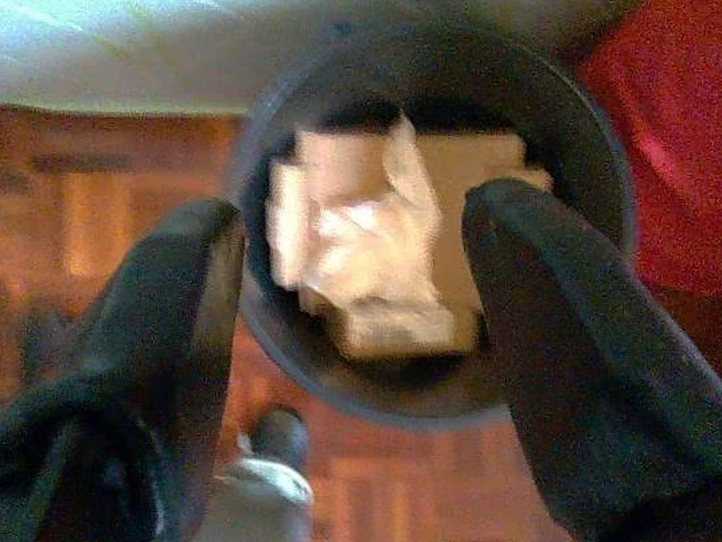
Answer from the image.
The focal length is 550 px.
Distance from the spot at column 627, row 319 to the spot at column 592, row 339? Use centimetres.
Straight line: 0.4 cm.
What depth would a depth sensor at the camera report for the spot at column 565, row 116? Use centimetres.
Looks like 41.9 cm.
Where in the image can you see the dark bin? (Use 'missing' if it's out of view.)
column 593, row 148
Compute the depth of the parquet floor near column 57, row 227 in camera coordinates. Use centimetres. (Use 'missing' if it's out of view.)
64.4 cm.
